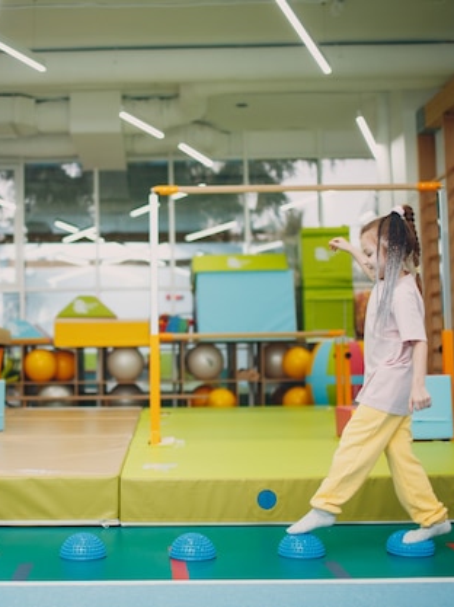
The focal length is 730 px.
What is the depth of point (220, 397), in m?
8.656
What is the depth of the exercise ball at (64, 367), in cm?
898.4
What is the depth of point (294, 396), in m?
8.582
